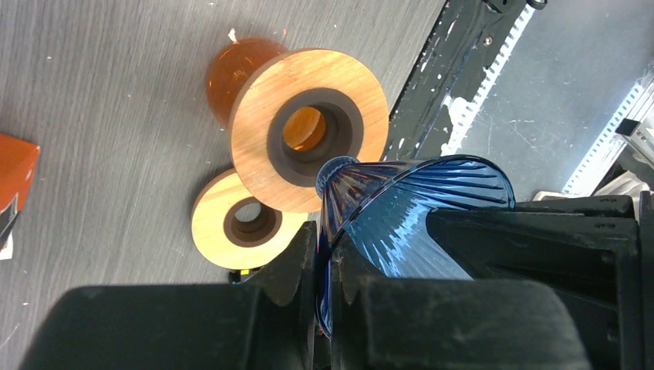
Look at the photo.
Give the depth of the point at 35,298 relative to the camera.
Maybe 0.307 m.
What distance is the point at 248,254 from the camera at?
About 0.358 m from the camera.
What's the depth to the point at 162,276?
About 0.354 m from the camera.
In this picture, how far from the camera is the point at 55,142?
0.260 m, roughly.
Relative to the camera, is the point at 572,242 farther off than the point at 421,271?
no
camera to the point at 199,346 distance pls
Roughly 0.030 m from the viewpoint.
